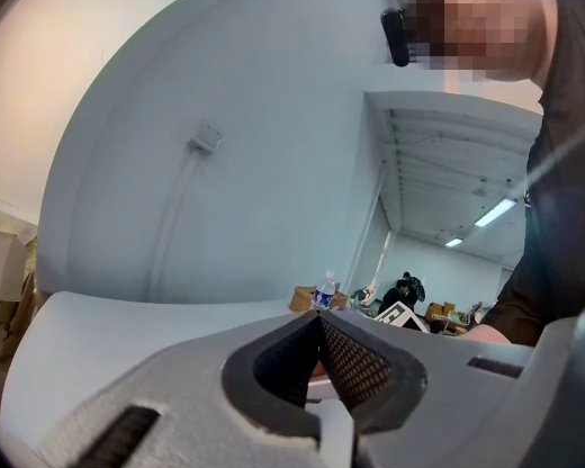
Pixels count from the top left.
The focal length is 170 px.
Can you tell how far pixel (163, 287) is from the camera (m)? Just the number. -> 0.498
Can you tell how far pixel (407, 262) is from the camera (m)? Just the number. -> 3.938
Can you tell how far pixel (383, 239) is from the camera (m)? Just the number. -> 3.914
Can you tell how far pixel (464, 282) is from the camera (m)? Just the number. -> 3.098
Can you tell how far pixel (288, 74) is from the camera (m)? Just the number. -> 0.591
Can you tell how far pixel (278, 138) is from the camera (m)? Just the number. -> 0.686
